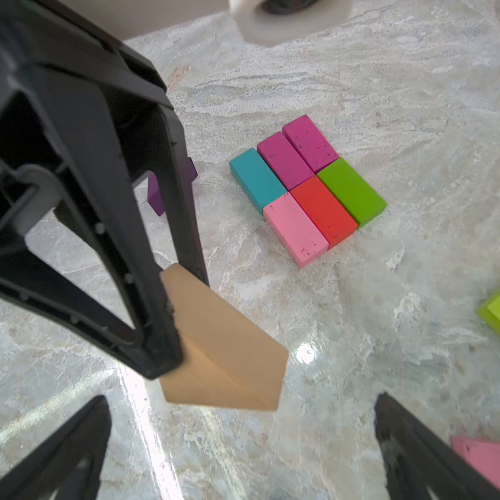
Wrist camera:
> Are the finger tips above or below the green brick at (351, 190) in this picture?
Below
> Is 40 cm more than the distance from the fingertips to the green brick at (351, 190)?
Yes
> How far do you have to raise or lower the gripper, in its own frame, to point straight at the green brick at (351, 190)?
2.0 cm up
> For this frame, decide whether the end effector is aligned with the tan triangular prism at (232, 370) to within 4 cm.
Yes
